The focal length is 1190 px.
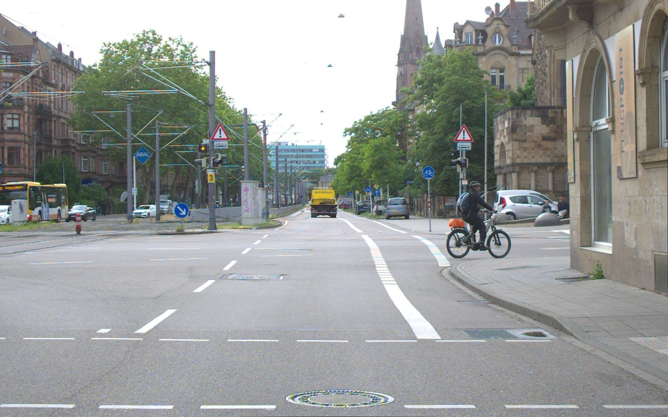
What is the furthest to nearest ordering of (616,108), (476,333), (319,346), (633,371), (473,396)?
(616,108) → (476,333) → (319,346) → (633,371) → (473,396)

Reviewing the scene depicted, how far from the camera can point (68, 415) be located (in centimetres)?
793

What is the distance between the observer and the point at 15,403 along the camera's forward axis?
329 inches

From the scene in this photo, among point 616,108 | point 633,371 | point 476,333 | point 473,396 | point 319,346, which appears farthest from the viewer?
point 616,108

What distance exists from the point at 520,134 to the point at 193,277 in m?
52.1

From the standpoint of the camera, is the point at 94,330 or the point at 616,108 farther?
the point at 616,108

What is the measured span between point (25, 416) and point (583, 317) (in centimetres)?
790

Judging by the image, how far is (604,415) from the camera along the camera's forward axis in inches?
317

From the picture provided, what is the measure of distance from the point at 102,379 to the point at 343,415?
2.42 metres

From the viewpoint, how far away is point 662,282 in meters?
16.5

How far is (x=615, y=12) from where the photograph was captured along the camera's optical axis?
61.8 feet

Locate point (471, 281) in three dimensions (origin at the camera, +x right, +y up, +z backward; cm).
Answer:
(258, -142, -2199)

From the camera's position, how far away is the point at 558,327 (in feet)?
45.6

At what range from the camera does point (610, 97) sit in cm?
2083

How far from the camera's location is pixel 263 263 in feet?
86.9

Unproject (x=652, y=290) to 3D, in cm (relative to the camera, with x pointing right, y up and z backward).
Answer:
(456, -122, -1695)

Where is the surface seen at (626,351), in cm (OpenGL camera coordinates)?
(286, -142, -1156)

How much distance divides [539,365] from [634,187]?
800cm

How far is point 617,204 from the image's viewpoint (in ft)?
69.1

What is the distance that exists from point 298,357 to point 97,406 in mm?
3021

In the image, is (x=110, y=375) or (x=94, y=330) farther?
(x=94, y=330)

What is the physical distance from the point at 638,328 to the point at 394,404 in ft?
17.3

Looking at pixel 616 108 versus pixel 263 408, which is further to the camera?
pixel 616 108
